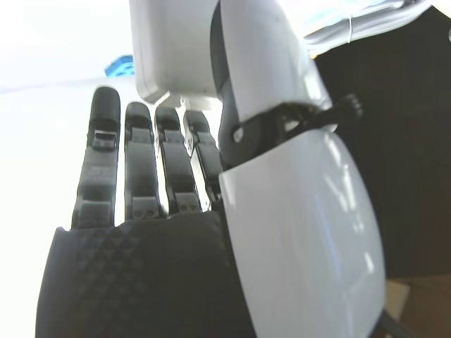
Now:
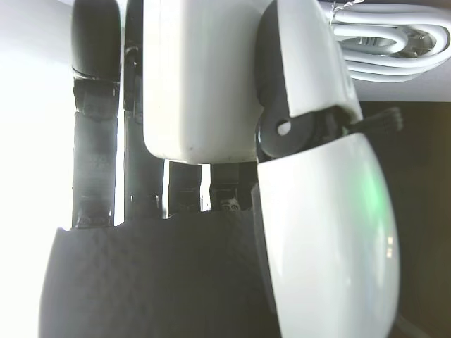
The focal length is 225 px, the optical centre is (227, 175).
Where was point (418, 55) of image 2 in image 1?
[417, 1]
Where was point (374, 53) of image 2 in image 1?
[384, 13]
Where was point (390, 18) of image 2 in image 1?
out of view
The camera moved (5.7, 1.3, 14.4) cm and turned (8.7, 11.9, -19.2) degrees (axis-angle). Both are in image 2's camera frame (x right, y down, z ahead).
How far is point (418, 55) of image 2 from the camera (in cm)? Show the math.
In image 1: (417, 1)
Lens distortion: too large to triangulate
Depth by eye ≈ 18.6 cm
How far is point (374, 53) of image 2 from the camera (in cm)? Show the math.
In image 1: (384, 13)
Lens distortion: too large to triangulate
Depth by eye ≈ 19.1 cm
